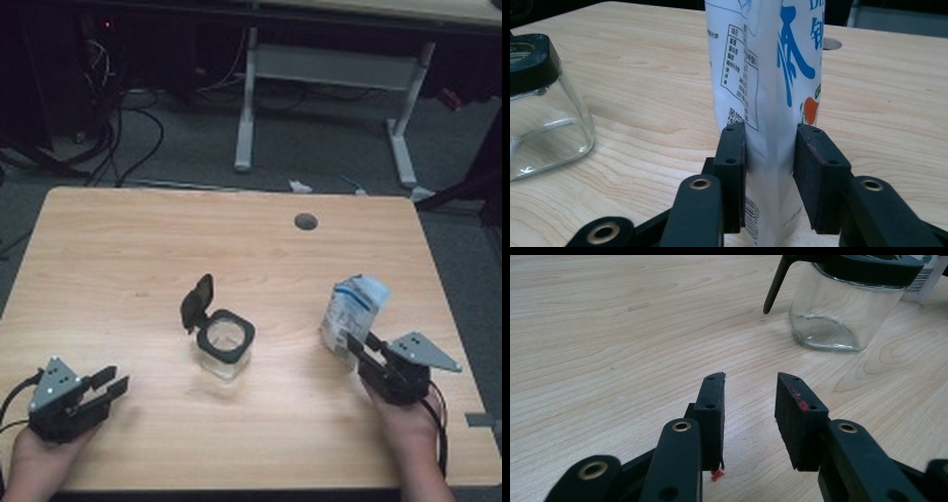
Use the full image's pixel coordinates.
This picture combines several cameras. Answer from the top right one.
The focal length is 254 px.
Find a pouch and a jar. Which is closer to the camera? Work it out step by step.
Pouch: pixel (769, 84), depth ≈ 8.4 cm
Jar: pixel (539, 113), depth ≈ 17.2 cm
Compare the depths: 8.4 < 17.2
Closer to the camera: pouch
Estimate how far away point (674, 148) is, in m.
0.214
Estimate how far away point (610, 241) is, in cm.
5.4
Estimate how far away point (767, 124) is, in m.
0.090
